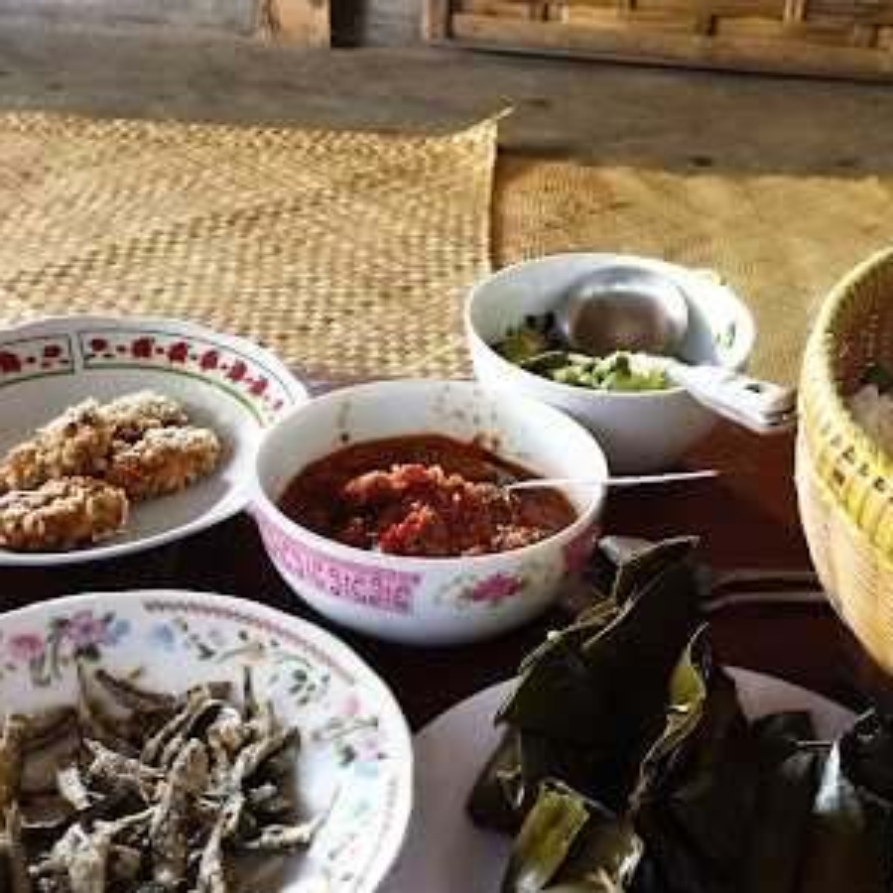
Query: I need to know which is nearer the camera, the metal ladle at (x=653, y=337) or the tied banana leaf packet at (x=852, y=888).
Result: the tied banana leaf packet
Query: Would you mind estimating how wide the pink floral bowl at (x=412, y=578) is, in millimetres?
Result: approx. 139 millimetres
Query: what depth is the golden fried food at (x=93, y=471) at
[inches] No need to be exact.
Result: approx. 36 inches
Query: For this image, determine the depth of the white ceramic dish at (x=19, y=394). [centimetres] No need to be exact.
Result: approx. 95 centimetres
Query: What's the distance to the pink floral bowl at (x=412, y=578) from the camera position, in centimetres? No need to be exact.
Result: approx. 81 centimetres
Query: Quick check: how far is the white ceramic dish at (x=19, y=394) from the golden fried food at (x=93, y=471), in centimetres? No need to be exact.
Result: approx. 8 centimetres
